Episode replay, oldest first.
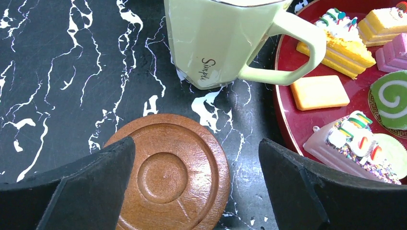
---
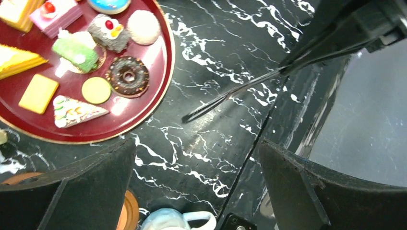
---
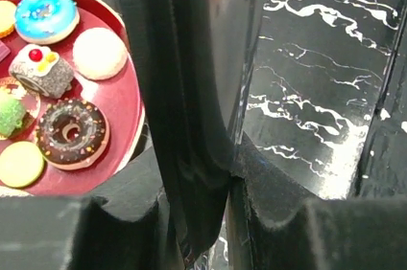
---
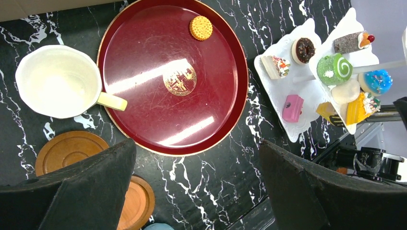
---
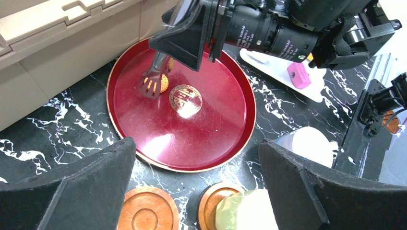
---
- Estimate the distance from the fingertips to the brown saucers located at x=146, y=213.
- Estimated at 24.5 cm.
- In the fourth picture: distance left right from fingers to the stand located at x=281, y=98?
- 21.1 cm to the right.
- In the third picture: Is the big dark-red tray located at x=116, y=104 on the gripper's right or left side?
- Left, as far as I can tell.
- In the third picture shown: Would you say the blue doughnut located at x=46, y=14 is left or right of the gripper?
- Left for the blue doughnut located at x=46, y=14.
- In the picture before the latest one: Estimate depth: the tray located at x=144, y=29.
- Roughly 37.8 cm.
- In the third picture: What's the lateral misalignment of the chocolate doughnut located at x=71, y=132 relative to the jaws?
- It's 13.4 cm to the left.
